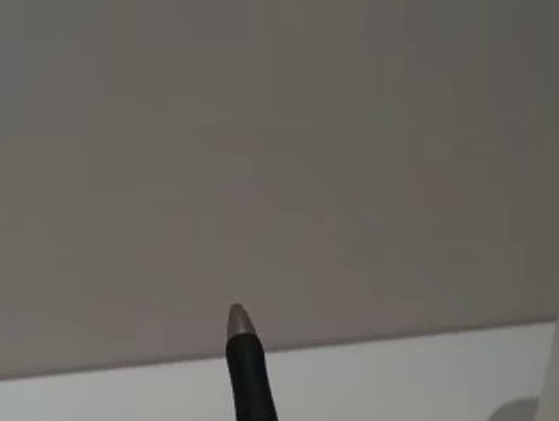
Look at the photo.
Find the depth of the spot at pixel (x=348, y=395). (Unit: mm)
Answer: 346
Say how far the spot at pixel (x=256, y=174) is from the spot at pixel (x=174, y=297). (Unit: mm)
Answer: 74
Give the depth of the spot at pixel (x=73, y=185) relative to the camera. (Unit: mm)
Answer: 305
the spot at pixel (x=174, y=297) vs the spot at pixel (x=41, y=100), which is further away
Answer: spot at pixel (x=174, y=297)
How far from the camera would you say the spot at pixel (x=256, y=174) is? (Unit: mm)
Answer: 325
